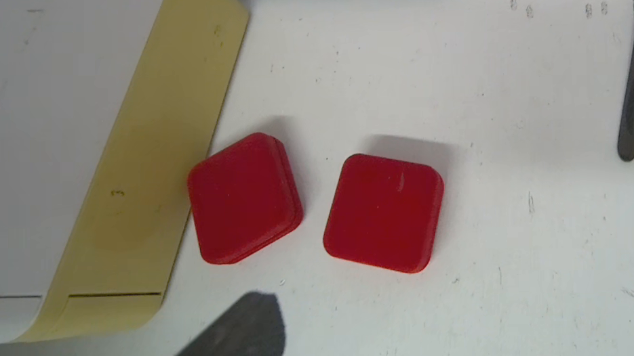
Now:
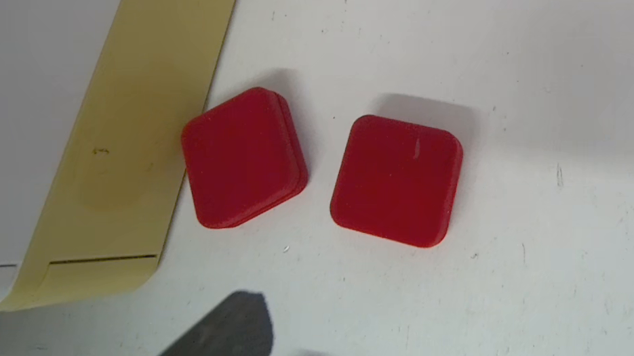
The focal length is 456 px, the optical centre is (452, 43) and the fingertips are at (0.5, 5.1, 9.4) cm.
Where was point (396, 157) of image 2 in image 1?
[383, 191]
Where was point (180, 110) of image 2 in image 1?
[185, 157]
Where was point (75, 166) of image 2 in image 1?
[95, 207]
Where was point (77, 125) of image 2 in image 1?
[98, 169]
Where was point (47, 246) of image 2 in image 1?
[68, 279]
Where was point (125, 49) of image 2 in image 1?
[142, 101]
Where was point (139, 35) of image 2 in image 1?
[153, 88]
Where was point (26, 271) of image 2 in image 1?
[49, 302]
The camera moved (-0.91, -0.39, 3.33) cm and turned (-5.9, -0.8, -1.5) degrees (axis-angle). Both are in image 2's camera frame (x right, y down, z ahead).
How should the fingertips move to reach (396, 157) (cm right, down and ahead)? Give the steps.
In image 1: (383, 191)
Lens distortion: small, but non-square pixels can throw off triangulation
Depth ≈ 24.0 cm
Right of the camera ≈ -2.9 cm
Down from the camera ≈ 5.6 cm
Offset = (right, down, depth) - fingertips = (-2.9, 5.6, 24.0) - (0.5, 5.1, 9.4) = (-3.4, 0.5, 14.6) cm
Is that point where the fingertips would close? no
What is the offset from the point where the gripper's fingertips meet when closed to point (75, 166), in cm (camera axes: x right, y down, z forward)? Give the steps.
In image 1: (95, 207)
Lens distortion: small
With the camera's turn undone = (95, 207) rotated by (5.9, 0.8, 1.5) degrees = (112, 145)
Disparity in x = 112 - 75 = 37 px
Pixels from centre = 112 - 452 = -340 px
Depth = (focal length · move right - pixels from centre · move ahead) / disparity = (456 · (-0.91) - (-340) · 3.33) / 37 = (-414.96 - (-1132.2)) / 37 = 717.24 / 37 = 19.4 cm
Right of the camera ≈ -16.2 cm
Down from the camera ≈ 4.9 cm
Offset = (right, down, depth) - fingertips = (-16.2, 4.9, 19.4) - (0.5, 5.1, 9.4) = (-16.7, -0.2, 10.0) cm
Is that point where the fingertips would close? no
